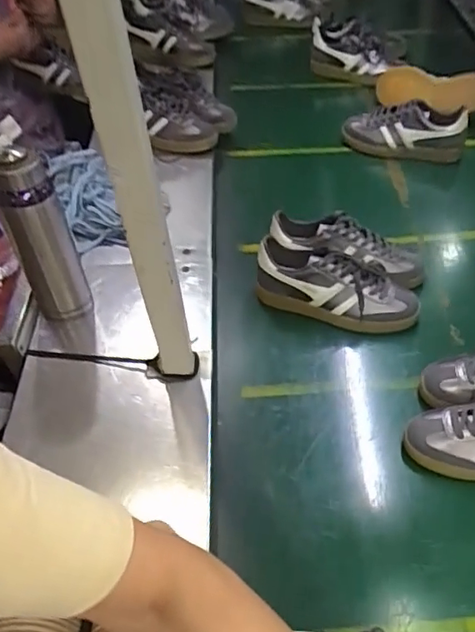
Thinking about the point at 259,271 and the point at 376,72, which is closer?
the point at 259,271

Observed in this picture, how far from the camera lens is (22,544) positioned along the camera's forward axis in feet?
0.765

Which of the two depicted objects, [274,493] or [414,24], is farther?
[414,24]

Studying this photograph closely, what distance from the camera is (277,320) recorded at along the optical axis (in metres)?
0.919

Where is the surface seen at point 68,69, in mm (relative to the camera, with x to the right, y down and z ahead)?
(-416, -604, 1597)

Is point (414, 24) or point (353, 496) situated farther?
point (414, 24)

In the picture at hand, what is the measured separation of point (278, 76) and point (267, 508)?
1447mm

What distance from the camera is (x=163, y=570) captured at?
29.0 centimetres

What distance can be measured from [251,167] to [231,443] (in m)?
0.747

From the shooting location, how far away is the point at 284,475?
68.2cm

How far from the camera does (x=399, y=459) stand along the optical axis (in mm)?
698

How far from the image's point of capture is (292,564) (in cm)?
59.2

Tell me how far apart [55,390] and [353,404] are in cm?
44.1

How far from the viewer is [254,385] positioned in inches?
31.48

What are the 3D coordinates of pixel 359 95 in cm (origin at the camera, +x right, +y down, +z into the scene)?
(32.3, -54.9, 150.8)

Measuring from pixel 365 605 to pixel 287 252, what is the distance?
560 mm

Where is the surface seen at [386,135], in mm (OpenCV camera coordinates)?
(317, -365, 1203)

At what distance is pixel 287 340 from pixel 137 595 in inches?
24.81

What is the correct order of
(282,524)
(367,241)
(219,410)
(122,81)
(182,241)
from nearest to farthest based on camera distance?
(122,81), (282,524), (219,410), (367,241), (182,241)

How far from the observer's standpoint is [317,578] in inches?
22.79

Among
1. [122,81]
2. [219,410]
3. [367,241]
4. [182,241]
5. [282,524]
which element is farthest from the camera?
[182,241]

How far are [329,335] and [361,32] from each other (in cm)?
92.2

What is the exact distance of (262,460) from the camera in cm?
70.0
